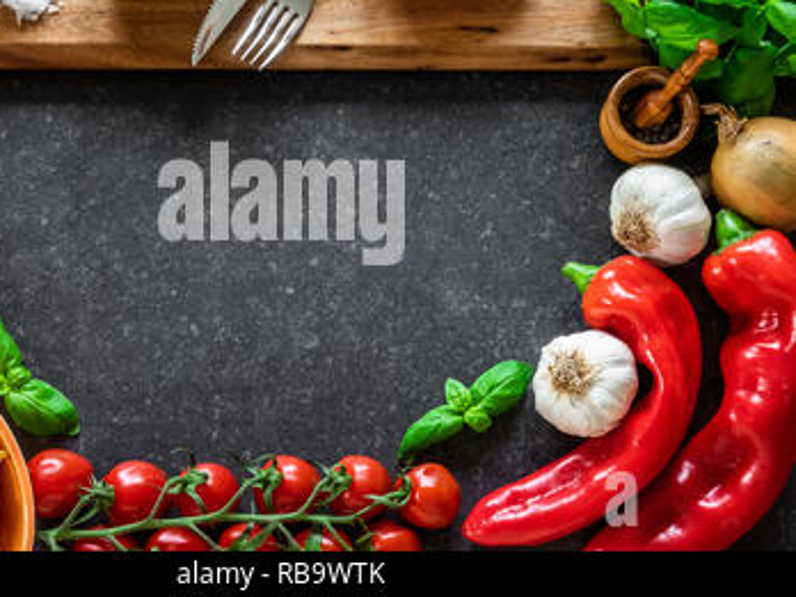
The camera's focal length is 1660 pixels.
- required jaw opening for the fresh basil sprig at pixel x=470, y=406: 33 millimeters
- spatial distance the fresh basil sprig at pixel x=470, y=406 to the red chili pepper at pixel x=634, y=438: 88 millimeters
- longest extent of the fresh basil sprig at pixel x=470, y=406: 83 millimeters
- the red chili pepper at pixel x=634, y=438 range from camera: 873 millimeters
- lens-to-fresh basil sprig at pixel x=470, y=406 distance: 897 millimeters
